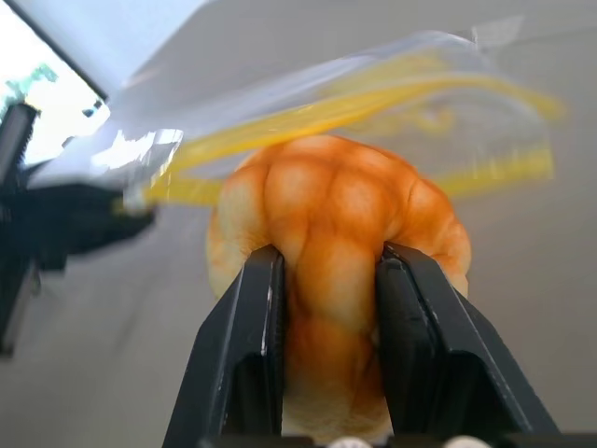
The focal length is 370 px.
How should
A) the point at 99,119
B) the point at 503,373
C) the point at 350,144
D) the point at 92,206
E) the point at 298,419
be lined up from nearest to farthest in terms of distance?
1. the point at 503,373
2. the point at 298,419
3. the point at 350,144
4. the point at 92,206
5. the point at 99,119

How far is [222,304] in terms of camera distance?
2.72 inches

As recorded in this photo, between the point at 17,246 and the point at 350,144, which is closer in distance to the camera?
the point at 350,144

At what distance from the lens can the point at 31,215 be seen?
16.1cm

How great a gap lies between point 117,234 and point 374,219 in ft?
0.393

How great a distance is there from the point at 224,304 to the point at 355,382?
0.032 meters

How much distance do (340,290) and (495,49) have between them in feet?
0.741

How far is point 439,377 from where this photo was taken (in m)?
0.061

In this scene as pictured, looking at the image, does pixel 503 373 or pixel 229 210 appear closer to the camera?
pixel 503 373

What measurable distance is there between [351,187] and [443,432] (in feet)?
0.166

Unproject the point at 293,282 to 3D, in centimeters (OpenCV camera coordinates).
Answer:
(0.0, 1.2, 7.8)

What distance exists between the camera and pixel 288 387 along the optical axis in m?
0.075

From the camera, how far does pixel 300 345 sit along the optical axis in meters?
0.074

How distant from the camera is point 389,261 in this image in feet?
0.246

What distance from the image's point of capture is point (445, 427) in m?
0.063

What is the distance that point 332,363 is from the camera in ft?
0.239

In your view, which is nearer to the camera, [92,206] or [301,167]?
[301,167]

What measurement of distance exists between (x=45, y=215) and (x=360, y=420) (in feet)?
0.511

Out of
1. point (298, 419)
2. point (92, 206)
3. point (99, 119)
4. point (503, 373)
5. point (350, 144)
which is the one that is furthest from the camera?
point (99, 119)

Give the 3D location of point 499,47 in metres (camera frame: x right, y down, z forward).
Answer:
(0.127, -0.111, 0.225)

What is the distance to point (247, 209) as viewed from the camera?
92 millimetres

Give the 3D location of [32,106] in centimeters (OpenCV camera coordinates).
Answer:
(-13.5, -6.1, 18.6)
